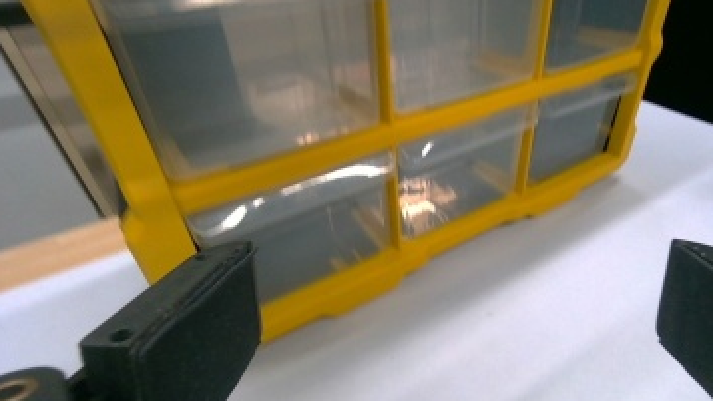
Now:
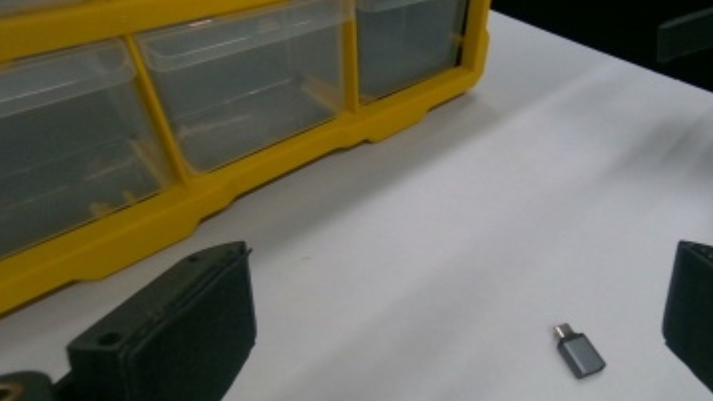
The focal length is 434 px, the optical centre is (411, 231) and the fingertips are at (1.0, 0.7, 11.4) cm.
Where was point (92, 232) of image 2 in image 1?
[336, 282]
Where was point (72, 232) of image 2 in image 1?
[324, 281]
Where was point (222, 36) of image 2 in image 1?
[449, 144]
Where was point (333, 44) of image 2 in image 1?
[514, 142]
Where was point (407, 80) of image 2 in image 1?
[562, 166]
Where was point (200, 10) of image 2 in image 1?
[439, 127]
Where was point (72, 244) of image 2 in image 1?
[324, 289]
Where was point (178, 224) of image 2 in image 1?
[390, 279]
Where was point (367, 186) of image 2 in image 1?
[532, 256]
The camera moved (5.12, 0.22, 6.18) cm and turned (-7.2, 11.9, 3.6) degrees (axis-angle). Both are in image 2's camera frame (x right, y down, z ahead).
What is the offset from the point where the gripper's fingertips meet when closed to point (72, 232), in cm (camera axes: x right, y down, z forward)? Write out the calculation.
Match in image 1: (324, 281)
Lens distortion: small
With the camera's turn undone = (324, 281) rotated by (7.2, -11.9, -3.6) degrees = (228, 236)
Shift in x = 228 - 72 = 156 px
Pixels from centre = 228 - 411 = -183 px
Depth = (focal length · move right - pixels from centre · move ahead) / shift = (434 · 5.12 - (-183) · 6.18) / 156 = (2222.08 - (-1130.94)) / 156 = 3353.02 / 156 = 21.5 cm
Right of the camera ≈ -17.0 cm
Down from the camera ≈ 0.0 cm
From the fingertips = (right, down, depth) - fingertips = (-17.0, 0.0, 21.5) - (1.0, 0.7, 11.4) = (-18.0, -0.7, 10.1) cm
Between the fingers? no
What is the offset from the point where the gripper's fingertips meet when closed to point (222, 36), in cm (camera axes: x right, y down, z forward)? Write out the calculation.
Match in image 1: (449, 144)
Lens distortion: small
With the camera's turn undone = (449, 144) rotated by (7.2, -11.9, -3.6) degrees = (351, 85)
Shift in x = 351 - 222 = 129 px
Pixels from centre = 351 - 411 = -60 px
Depth = (focal length · move right - pixels from centre · move ahead) / shift = (434 · 5.12 - (-60) · 6.18) / 129 = (2222.08 - (-370.8)) / 129 = 2592.88 / 129 = 20.1 cm
Right of the camera ≈ -8.9 cm
Down from the camera ≈ -9.1 cm
From the fingertips = (right, down, depth) - fingertips = (-8.9, -9.1, 20.1) - (1.0, 0.7, 11.4) = (-9.9, -9.8, 8.7) cm
Between the fingers? no
